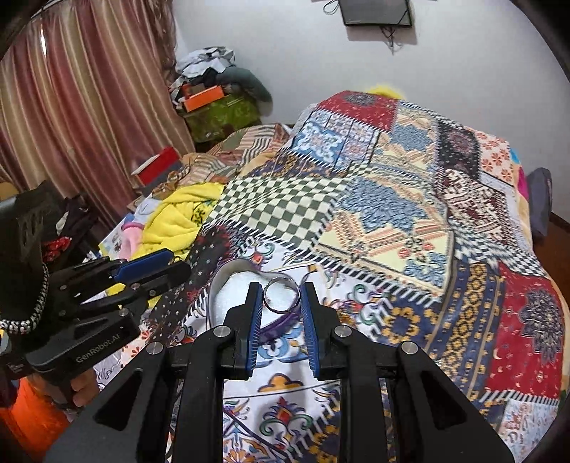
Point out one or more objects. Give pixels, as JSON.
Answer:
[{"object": "silver band ring", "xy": [281, 297]}]

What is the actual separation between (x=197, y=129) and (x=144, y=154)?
0.478m

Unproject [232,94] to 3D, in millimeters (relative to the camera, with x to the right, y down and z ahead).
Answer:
(-330, -1023, 1340)

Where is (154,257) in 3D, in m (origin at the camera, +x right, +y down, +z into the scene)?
(-0.099, 0.017, 0.156)

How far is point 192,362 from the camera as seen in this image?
6.1cm

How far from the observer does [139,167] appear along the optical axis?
1.016m

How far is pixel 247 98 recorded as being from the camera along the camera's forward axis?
4.761ft

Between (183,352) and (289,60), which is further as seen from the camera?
(289,60)

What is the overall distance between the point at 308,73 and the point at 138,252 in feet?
4.736

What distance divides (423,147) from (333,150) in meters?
0.252

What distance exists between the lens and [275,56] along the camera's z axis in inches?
45.89

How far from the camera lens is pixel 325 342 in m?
0.075

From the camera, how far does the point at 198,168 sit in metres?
0.854

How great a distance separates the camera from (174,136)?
5.002 feet

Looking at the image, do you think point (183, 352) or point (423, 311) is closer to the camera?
point (183, 352)

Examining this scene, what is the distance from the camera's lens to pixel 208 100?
1.241 m

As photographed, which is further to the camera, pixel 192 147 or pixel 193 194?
pixel 192 147

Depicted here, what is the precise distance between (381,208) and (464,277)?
0.141 m
